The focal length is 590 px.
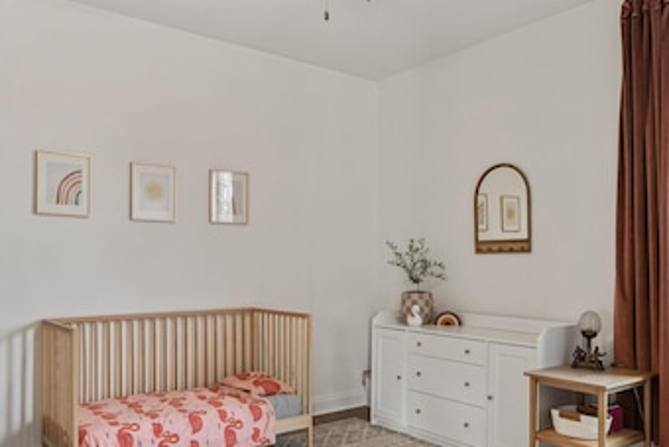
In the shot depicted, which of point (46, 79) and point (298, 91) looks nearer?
point (46, 79)

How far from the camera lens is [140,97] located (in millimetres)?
4139

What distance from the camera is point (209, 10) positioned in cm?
399

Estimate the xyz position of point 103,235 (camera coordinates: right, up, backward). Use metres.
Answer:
(-1.50, -0.09, -3.91)

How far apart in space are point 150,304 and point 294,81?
6.96 ft

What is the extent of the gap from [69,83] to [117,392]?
6.52ft

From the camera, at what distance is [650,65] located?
11.0ft

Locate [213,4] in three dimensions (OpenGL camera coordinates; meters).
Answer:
(-0.76, 1.37, -3.90)

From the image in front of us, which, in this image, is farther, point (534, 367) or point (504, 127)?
point (504, 127)

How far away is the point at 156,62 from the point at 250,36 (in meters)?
0.70

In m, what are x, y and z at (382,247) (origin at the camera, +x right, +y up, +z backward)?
(0.44, -0.22, -5.30)

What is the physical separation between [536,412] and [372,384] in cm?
157

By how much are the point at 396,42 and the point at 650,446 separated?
124 inches

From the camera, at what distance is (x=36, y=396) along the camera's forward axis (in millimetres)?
3598

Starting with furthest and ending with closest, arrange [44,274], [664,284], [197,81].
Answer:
[197,81] > [44,274] > [664,284]

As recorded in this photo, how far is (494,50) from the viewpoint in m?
4.35

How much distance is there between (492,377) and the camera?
3635 mm

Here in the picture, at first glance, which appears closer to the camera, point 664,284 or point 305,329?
point 664,284

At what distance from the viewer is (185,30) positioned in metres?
4.33

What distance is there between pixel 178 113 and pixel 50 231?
3.94 feet

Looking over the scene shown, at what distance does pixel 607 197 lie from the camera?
359cm

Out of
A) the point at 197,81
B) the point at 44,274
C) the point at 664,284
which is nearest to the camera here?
the point at 664,284

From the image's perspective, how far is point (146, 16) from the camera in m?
4.11
